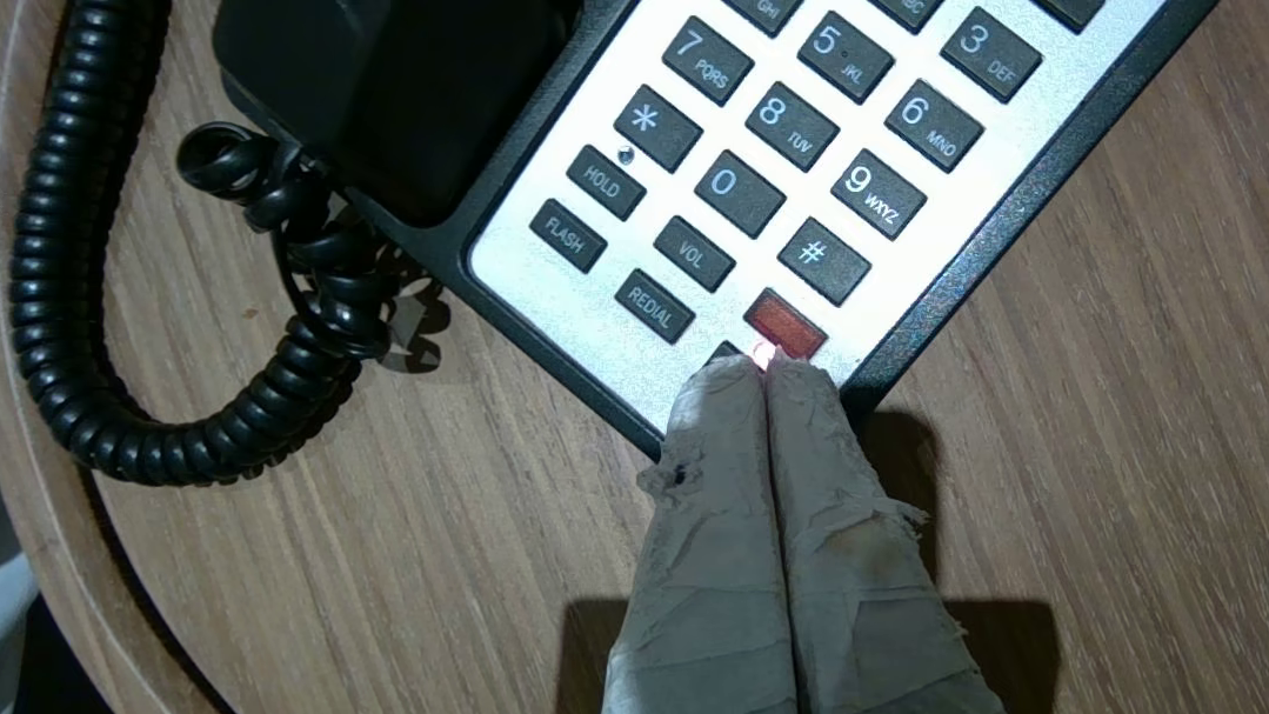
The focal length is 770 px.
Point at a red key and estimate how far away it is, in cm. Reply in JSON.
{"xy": [787, 326], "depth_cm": 14.4}
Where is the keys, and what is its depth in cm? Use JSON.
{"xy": [790, 129], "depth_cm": 13.9}
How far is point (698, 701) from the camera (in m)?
0.075
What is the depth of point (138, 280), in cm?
19.4
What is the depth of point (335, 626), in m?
0.190
